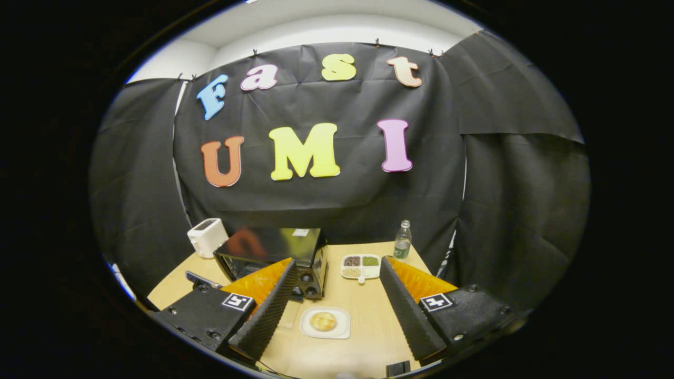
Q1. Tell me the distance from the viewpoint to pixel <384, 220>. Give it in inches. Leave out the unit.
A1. 34

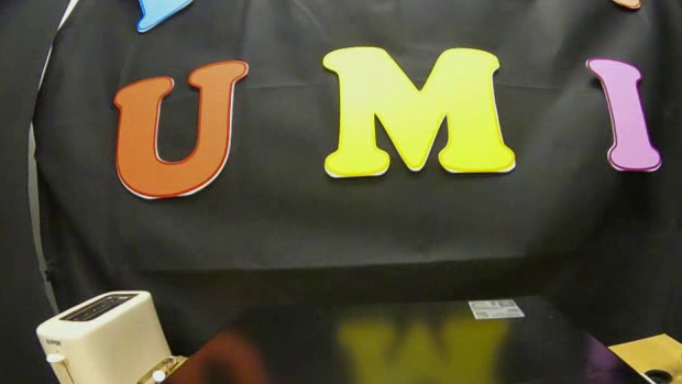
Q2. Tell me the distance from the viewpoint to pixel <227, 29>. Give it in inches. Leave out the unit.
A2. 24

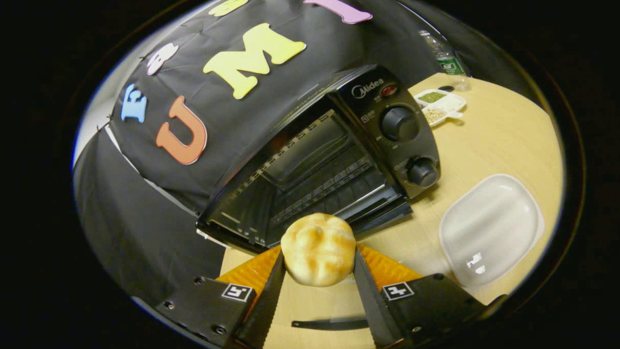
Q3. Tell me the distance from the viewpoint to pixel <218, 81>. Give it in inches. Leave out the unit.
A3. 18

